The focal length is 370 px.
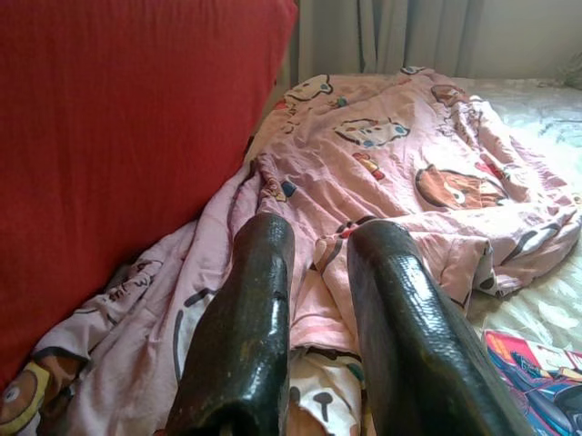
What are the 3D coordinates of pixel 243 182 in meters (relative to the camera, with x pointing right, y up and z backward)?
(-0.110, 0.079, -0.786)

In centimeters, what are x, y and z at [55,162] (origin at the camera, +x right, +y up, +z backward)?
(-19.1, 4.6, -29.1)

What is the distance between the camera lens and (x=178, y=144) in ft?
1.556

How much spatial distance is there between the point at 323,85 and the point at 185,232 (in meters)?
0.835

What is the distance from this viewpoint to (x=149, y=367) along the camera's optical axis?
404 millimetres

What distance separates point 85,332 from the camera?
1.347 ft

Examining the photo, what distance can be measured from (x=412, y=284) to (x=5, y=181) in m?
0.295

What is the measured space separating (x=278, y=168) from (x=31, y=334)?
0.570m

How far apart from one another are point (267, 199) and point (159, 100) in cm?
35.4

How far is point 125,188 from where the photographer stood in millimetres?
411

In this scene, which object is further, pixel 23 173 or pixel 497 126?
pixel 497 126

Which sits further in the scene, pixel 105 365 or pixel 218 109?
pixel 218 109

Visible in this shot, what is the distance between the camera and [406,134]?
3.218ft

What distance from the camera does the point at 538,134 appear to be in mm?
1018

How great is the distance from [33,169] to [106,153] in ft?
0.269

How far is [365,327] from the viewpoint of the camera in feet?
0.283

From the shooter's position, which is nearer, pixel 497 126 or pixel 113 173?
pixel 113 173

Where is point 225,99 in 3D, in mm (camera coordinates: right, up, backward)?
(-105, 181, -553)

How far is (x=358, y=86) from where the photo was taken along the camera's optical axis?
4.025 feet

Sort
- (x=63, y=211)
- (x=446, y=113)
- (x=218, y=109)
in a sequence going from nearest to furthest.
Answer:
1. (x=63, y=211)
2. (x=218, y=109)
3. (x=446, y=113)

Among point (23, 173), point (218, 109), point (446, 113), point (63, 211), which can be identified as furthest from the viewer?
point (446, 113)

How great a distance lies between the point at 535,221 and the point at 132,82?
0.639m

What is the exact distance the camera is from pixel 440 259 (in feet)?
1.696
